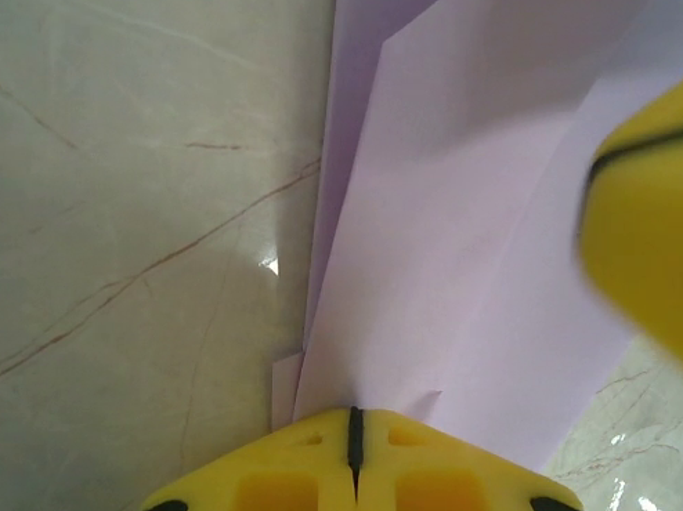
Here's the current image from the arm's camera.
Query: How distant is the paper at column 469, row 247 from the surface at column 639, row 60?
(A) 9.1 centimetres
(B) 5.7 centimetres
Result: (B)
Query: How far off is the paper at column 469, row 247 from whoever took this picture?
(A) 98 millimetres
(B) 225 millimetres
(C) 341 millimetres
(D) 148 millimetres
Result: (A)
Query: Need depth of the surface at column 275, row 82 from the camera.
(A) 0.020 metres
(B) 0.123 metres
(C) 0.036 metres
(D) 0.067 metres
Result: (D)
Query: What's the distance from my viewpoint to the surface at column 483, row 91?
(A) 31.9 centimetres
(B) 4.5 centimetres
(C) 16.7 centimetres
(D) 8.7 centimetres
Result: (D)
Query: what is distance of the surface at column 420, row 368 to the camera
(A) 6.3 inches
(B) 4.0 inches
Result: (B)
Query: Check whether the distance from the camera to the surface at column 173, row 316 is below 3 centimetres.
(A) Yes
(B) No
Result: (B)
